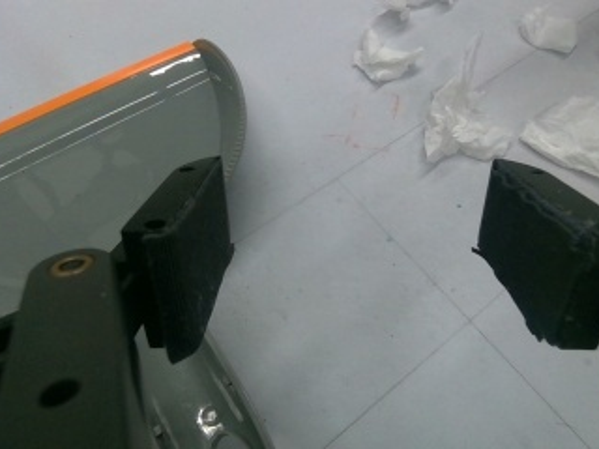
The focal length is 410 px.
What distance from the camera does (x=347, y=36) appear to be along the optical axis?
0.846 ft

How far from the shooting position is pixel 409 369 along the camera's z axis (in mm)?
160

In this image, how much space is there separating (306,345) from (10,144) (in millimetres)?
192

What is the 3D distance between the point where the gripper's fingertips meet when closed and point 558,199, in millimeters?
49

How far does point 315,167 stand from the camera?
0.211 metres

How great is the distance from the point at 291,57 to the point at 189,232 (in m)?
0.199

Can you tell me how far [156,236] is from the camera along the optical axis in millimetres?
78

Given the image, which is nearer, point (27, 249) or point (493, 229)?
point (493, 229)

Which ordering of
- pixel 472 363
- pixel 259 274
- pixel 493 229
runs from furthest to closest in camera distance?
pixel 259 274
pixel 472 363
pixel 493 229

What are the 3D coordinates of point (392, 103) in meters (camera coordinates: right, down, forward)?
(0.053, -0.069, 0.228)

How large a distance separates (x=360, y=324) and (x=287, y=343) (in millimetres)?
31

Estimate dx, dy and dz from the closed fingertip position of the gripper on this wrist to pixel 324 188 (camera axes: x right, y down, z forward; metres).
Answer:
(0.000, -0.014, 0.097)

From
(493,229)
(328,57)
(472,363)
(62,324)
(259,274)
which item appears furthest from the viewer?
(328,57)

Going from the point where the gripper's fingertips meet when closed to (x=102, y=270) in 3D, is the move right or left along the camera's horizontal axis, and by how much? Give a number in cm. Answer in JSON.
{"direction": "left", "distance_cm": 4.9}

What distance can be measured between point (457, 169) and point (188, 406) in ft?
0.531

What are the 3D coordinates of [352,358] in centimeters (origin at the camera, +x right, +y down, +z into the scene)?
(2.2, 5.4, 16.4)

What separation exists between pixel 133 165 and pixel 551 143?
0.219 metres

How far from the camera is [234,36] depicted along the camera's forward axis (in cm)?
26.6

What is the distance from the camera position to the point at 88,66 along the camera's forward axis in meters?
0.260

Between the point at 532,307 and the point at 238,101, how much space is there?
160mm

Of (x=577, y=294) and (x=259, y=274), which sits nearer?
(x=577, y=294)

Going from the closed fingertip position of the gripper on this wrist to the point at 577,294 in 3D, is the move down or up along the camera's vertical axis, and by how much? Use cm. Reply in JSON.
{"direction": "down", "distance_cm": 1.8}

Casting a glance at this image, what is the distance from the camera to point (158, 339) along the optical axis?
0.086m

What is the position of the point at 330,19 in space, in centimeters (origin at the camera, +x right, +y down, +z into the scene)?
(2.1, -13.5, 26.7)

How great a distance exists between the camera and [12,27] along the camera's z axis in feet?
0.933

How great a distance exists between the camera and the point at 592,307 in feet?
0.245

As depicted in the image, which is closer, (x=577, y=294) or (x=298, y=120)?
(x=577, y=294)
